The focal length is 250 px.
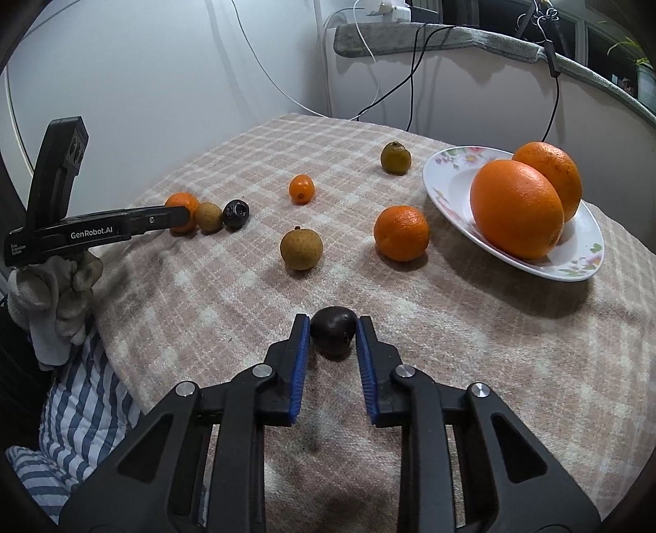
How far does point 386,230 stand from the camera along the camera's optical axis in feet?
0.50

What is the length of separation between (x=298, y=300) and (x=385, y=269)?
0.192 feet

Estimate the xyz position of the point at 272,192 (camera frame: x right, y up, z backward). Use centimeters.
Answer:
(-5.8, 6.6, -24.4)

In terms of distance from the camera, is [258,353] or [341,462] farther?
[258,353]

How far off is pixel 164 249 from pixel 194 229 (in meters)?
0.04

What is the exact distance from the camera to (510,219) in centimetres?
12.1

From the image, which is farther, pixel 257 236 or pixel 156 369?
pixel 257 236

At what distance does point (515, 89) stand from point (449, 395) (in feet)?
1.56

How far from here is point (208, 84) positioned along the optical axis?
318 mm

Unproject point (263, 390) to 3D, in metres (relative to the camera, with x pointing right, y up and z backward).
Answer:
(-0.022, -0.043, -0.072)

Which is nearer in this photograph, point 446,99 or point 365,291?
point 365,291

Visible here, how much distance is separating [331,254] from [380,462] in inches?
5.23

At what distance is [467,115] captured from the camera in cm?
36.7

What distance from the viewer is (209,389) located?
7.1cm

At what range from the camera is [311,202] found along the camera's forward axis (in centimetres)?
22.6

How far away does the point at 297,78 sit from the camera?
0.45 meters

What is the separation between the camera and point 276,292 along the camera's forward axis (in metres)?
0.16

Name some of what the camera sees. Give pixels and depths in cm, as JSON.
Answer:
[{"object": "tan fruit", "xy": [301, 249], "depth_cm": 15.3}, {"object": "greenish citrus", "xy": [395, 158], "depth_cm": 23.6}, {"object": "white floral plate", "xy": [447, 181], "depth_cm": 19.6}, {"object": "mandarin", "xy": [401, 233], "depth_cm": 14.7}, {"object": "small dark fruit", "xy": [333, 335], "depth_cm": 11.6}]
